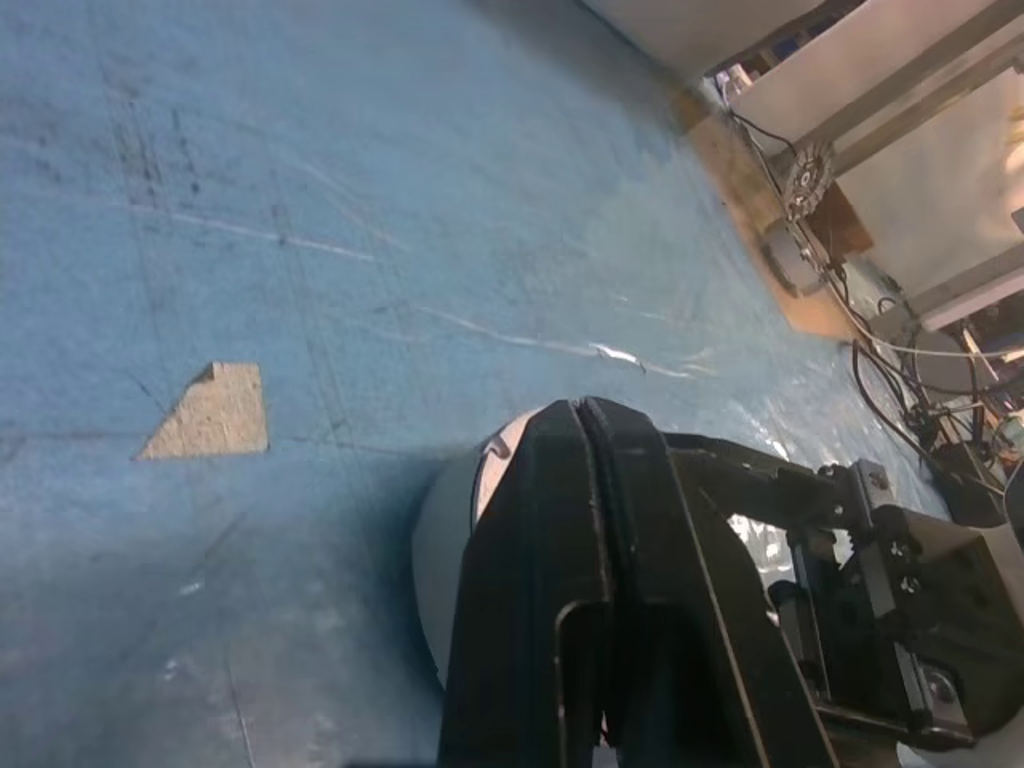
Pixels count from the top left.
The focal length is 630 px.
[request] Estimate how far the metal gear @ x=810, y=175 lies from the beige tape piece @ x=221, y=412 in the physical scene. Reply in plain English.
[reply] roughly 74.5 cm
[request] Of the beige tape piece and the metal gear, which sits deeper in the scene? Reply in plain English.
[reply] The metal gear is farther.
